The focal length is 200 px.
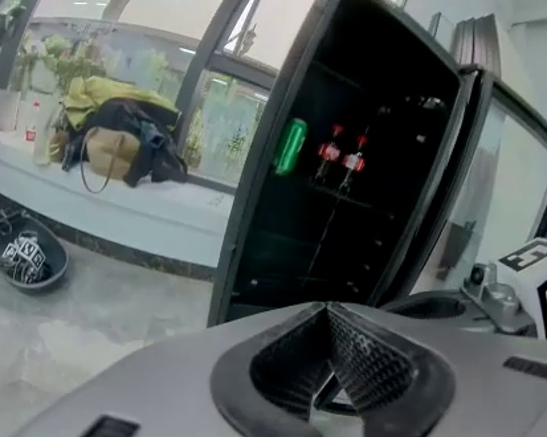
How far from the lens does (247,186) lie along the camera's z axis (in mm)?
308

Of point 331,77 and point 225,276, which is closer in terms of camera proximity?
point 225,276

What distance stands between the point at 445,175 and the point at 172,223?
1.013 metres

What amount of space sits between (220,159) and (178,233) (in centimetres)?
46.9

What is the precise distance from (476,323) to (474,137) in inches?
15.28

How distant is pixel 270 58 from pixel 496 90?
1.153 metres

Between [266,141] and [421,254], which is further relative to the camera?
[421,254]

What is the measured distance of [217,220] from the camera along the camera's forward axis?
0.925 m

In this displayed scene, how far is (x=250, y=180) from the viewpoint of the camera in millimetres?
304

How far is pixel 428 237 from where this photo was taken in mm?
344

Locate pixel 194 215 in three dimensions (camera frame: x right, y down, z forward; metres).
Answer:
(-0.357, -0.013, 0.905)

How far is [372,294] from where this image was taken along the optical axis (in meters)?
0.432

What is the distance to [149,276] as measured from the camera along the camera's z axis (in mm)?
942

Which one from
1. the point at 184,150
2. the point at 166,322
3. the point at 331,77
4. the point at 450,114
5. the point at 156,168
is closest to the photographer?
the point at 450,114

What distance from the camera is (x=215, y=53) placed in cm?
86.6

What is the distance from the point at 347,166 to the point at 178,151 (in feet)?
2.936

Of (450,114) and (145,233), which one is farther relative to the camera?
(145,233)

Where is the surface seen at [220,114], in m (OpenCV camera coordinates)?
(-0.309, -0.561, 1.039)

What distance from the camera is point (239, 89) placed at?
3.276 feet

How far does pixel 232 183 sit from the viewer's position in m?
1.185

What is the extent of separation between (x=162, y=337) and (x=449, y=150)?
1.058 m

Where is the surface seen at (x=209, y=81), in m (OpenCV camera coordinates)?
(-0.375, -0.725, 0.966)

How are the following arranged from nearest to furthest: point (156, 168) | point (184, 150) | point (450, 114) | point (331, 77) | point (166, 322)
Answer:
point (450, 114)
point (331, 77)
point (166, 322)
point (156, 168)
point (184, 150)
